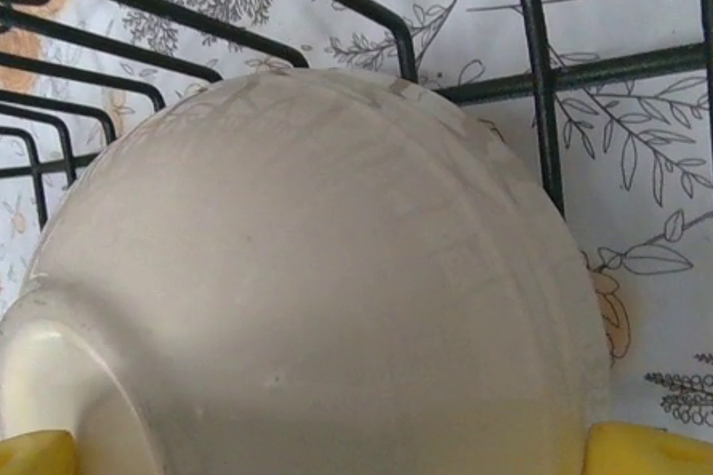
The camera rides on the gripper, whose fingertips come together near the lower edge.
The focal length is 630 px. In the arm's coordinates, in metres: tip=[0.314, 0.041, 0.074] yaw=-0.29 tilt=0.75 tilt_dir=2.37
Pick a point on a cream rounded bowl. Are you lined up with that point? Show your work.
Cream rounded bowl: pixel (305, 321)
Going straight down, the gripper lands at: (333, 456)
Offset right in the picture ~ 0.006 m, ignoring height (the point only appears left of the landing spot because of the viewpoint)
Offset up in the picture ~ 0.025 m
Picture right, in the arm's axes = (cos(yaw), sin(yaw)) = (cos(-0.29), sin(-0.29)) = (0.958, -0.286)
Picture up, in the arm's axes = (-sin(yaw), cos(yaw)) = (0.286, 0.958)
Move = offset right * picture right + offset up * picture up = 0.006 * (0.958, -0.286) + 0.025 * (0.286, 0.958) = (0.013, 0.022) m
Goal = tip + move = (0.314, 0.041) + (0.013, 0.022) = (0.327, 0.063) m
Length of the move = sqrt(0.013**2 + 0.022**2) = 0.026 m
Lined up (within 0.02 m)? 0.026 >= 0.02, so no
